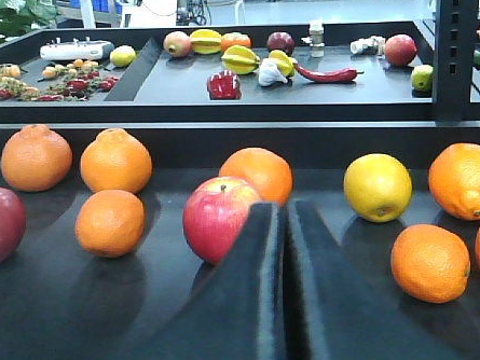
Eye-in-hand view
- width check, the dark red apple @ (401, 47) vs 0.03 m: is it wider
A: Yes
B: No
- A: Yes
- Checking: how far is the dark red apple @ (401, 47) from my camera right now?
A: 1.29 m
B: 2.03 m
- A: 1.29 m
